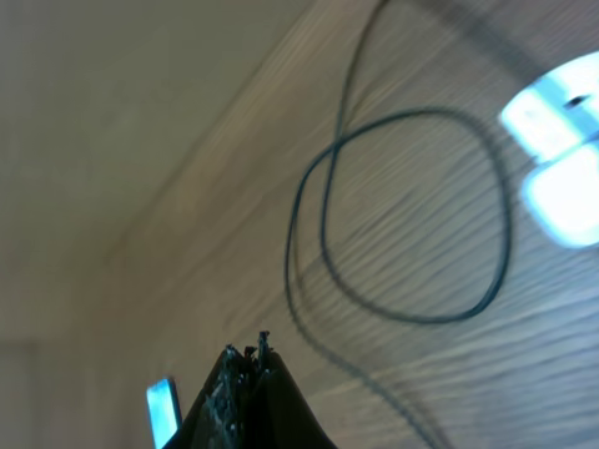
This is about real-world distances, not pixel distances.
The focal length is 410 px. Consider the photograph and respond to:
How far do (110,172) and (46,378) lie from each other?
667mm

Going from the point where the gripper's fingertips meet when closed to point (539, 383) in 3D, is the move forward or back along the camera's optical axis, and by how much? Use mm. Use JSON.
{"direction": "forward", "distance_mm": 183}

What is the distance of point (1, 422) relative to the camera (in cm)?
91.9

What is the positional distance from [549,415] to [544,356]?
0.037 metres

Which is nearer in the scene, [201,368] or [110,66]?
[110,66]

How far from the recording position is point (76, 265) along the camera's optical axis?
2.527 ft

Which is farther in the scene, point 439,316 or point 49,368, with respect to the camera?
point 49,368

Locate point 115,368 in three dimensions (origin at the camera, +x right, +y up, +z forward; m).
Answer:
(-0.325, -0.255, 0.685)

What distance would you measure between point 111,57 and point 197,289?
30.5 cm

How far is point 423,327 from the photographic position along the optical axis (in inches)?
13.07

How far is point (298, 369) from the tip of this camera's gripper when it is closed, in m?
0.336

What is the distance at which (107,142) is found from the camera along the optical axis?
53.0 cm

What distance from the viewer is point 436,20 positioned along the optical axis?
35.5cm

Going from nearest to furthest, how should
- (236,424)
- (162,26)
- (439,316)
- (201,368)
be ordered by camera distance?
(236,424) → (439,316) → (162,26) → (201,368)

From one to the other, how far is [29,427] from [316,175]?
41.35 inches

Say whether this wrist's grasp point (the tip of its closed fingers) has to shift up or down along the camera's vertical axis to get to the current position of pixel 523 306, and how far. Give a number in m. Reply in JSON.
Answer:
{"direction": "down", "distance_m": 0.021}

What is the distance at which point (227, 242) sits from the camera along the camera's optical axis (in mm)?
511

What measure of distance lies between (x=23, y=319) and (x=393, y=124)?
0.971 metres

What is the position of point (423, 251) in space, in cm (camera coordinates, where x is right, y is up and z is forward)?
(9.9, -2.2, 33.9)

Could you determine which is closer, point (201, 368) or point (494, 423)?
point (494, 423)

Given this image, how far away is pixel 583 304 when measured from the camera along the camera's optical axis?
10.55 inches

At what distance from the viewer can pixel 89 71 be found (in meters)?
0.434

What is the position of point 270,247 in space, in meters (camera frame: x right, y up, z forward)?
(-0.034, -0.026, 0.457)

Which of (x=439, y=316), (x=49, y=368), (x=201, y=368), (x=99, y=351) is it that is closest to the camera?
(x=439, y=316)

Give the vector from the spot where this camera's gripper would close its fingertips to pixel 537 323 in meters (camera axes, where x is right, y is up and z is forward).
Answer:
(0.166, -0.031, 0.188)

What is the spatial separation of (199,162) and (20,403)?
88.5 cm

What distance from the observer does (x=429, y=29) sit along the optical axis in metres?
0.357
